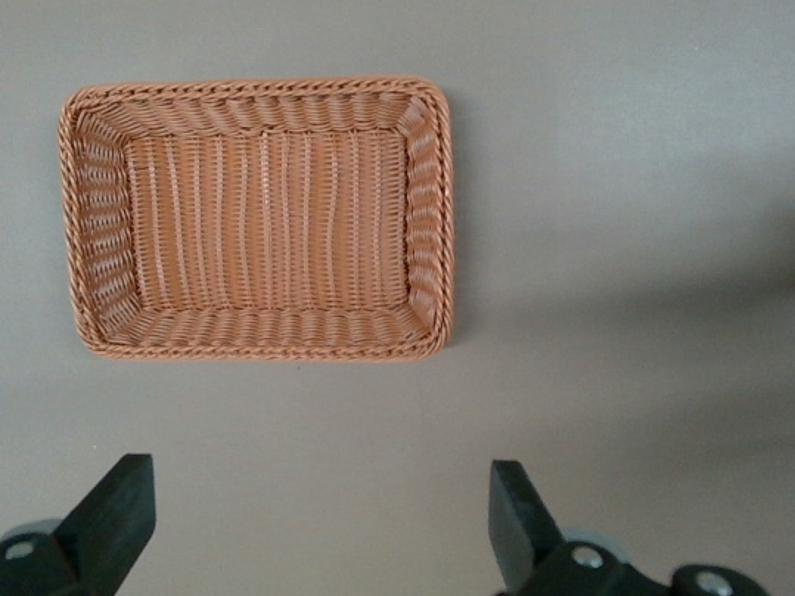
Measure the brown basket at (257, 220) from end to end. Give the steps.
Real span ~ 34.3 cm
Opposite edges: (67, 226), (452, 216)
Span in the image = sqrt((452 - 67)**2 + (226 - 216)**2) = 385 px
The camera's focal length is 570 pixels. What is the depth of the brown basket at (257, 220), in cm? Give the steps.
Depth = focal length * real span / span in the image = 570 * 34.3 / 385 = 50.8 cm
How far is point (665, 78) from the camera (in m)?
0.523
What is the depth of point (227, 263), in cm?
56.6
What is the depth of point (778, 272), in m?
0.537
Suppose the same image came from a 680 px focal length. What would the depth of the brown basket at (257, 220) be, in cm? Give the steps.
Depth = focal length * real span / span in the image = 680 * 34.3 / 385 = 60.6 cm
